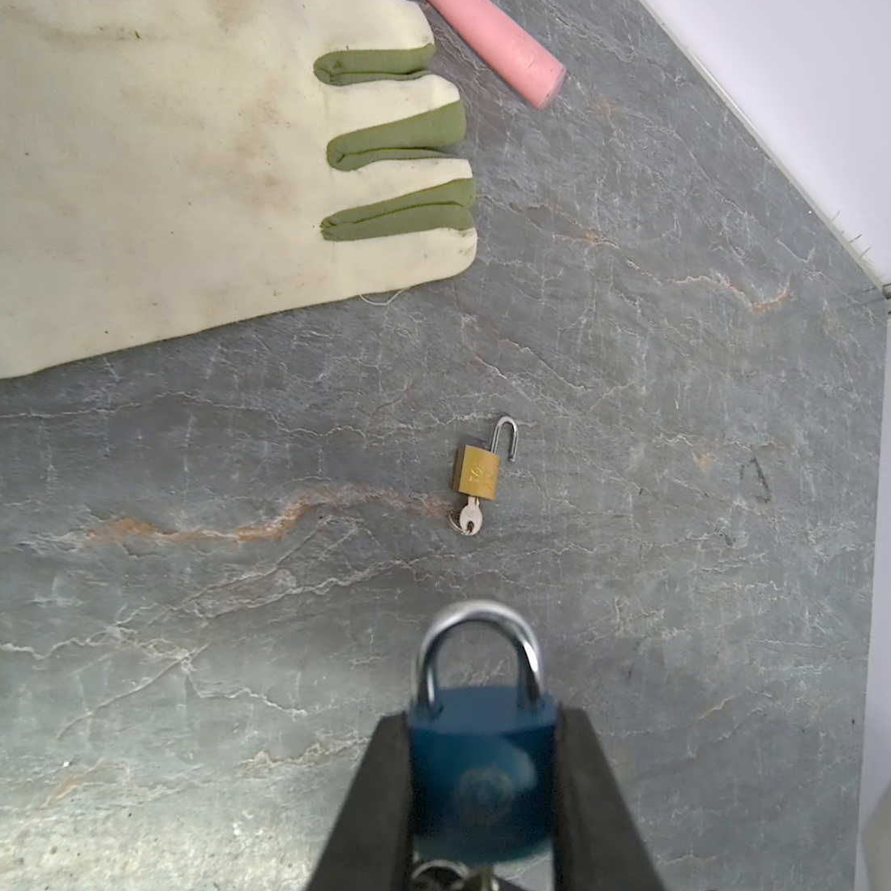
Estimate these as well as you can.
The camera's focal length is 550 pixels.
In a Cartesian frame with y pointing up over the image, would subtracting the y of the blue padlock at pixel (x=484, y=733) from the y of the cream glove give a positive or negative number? Positive.
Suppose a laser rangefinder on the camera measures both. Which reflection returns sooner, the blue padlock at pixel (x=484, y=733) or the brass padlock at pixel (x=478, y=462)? The blue padlock.
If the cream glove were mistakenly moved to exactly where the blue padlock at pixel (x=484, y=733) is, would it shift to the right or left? Right.
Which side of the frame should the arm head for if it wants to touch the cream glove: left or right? Left.
